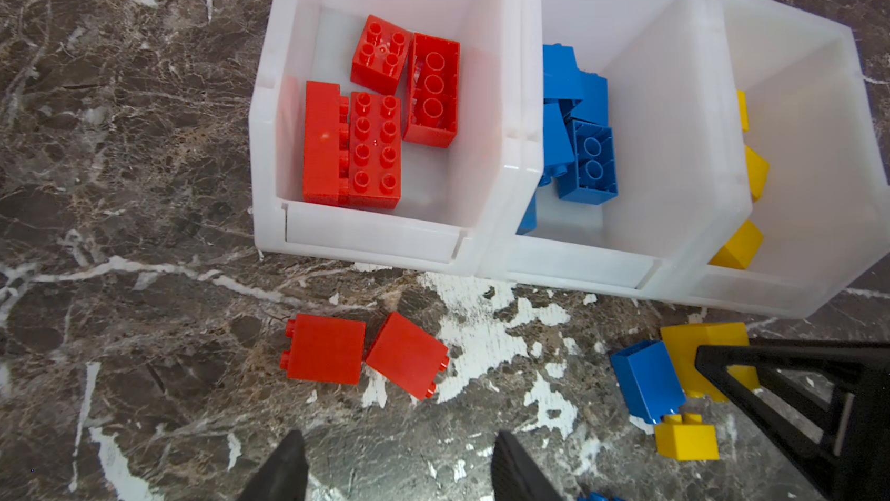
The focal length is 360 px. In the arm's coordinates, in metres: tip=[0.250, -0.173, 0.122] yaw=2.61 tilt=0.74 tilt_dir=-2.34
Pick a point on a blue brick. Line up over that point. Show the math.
Blue brick: at (643, 366)
Where the gripper would land: (352, 396)
Gap right in the picture ≈ 0.184 m
Gap up in the picture ≈ 0.012 m
Picture right, in the arm's axes = (cos(yaw), sin(yaw)) = (cos(2.61), sin(2.61)) = (-0.862, 0.507)
Picture up, in the arm's axes = (-sin(yaw), cos(yaw)) = (-0.507, -0.862)
Move = gap right × picture right + gap up × picture up = 0.184 × (-0.862, 0.507) + 0.012 × (-0.507, -0.862) = (-0.165, 0.083) m
Target = tip + move = (0.250, -0.173) + (-0.165, 0.083) = (0.085, -0.090) m
Length of the move = √((-0.165)² + 0.083²) = 0.185 m
Lined up before moving (within 0.02 m)? 0.185 ≥ 0.02, so no
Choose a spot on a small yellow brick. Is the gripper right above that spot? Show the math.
Small yellow brick: at (734, 257)
Where the gripper would land: (352, 396)
Gap right in the picture ≈ 0.250 m
Gap up in the picture ≈ 0.078 m
Picture right, in the arm's axes = (cos(yaw), sin(yaw)) = (cos(2.61), sin(2.61)) = (-0.862, 0.507)
Picture up, in the arm's axes = (-sin(yaw), cos(yaw)) = (-0.507, -0.862)
Move = gap right × picture right + gap up × picture up = 0.250 × (-0.862, 0.507) + 0.078 × (-0.507, -0.862) = (-0.255, 0.060) m
Target = tip + move = (0.250, -0.173) + (-0.255, 0.060) = (-0.005, -0.113) m
Length of the move = √((-0.255)² + 0.060²) = 0.262 m
Lined up (within 0.02 m)? 0.262 ≥ 0.02, so no
